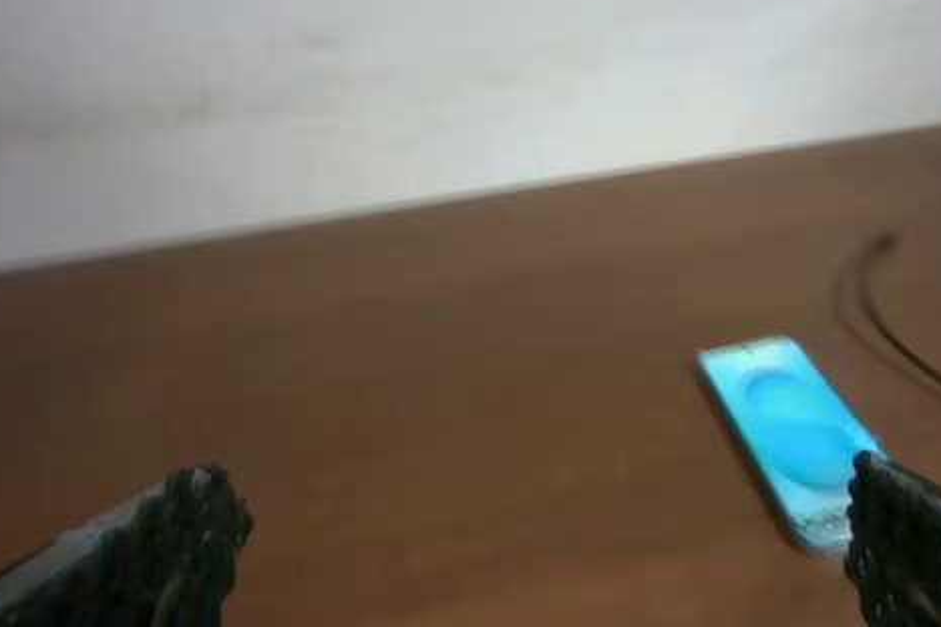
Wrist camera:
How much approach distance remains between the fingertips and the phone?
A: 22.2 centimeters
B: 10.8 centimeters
A
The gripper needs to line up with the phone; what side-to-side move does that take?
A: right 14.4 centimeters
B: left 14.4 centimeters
A
